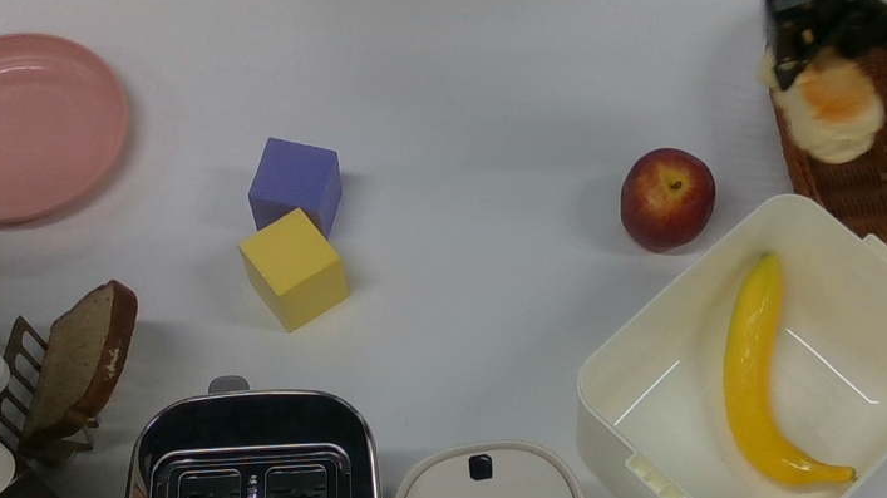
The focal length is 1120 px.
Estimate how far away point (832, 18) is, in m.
0.76
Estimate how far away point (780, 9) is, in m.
0.74
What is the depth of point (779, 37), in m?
0.76
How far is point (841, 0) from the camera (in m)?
0.74
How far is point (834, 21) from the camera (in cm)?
76.0
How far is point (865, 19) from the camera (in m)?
0.77
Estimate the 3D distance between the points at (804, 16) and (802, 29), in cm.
1.6
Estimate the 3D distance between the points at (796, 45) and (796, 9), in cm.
4.7
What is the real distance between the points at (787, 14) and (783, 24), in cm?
1.1
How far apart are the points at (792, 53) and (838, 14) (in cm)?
4.9
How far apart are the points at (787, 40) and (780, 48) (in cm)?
0.8
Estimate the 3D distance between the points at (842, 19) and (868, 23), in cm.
3.7
